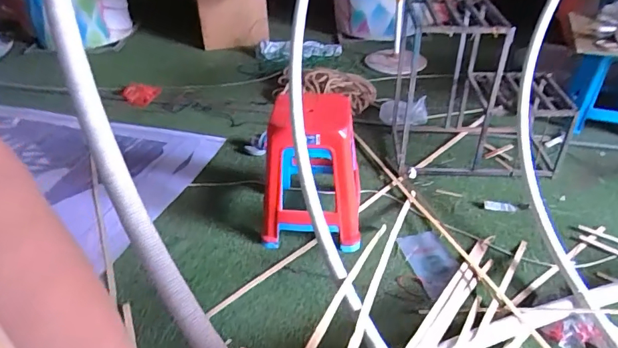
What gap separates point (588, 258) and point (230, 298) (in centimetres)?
132.5

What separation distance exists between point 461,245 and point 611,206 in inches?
30.06

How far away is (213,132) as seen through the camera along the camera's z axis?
2524 millimetres

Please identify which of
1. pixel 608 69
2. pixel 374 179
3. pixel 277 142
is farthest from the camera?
pixel 608 69

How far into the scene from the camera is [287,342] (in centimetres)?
143.9

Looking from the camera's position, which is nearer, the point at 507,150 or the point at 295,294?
the point at 295,294

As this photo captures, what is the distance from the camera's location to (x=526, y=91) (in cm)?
191.3

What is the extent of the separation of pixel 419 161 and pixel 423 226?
0.526 meters

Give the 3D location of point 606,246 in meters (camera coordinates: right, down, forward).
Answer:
(1.136, 0.277, 1.762)

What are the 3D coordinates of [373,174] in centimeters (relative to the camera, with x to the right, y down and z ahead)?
(30.5, 0.2, 217.7)

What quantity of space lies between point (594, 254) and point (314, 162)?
114.3cm

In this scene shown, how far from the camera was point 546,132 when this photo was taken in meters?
2.433

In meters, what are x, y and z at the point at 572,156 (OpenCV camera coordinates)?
(1.281, -0.083, 2.240)

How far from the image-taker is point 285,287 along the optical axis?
1623mm

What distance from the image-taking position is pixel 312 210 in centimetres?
140.4

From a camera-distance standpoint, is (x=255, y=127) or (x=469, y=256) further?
(x=255, y=127)

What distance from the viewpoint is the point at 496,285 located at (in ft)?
5.186

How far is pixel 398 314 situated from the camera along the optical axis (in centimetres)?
154.7

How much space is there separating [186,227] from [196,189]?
21.8 centimetres

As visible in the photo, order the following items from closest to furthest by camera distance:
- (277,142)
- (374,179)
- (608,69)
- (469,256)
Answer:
(277,142) < (469,256) < (374,179) < (608,69)

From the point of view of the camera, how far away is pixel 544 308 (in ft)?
4.779

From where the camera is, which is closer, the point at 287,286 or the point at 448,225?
the point at 287,286

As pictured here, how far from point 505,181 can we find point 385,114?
0.720m
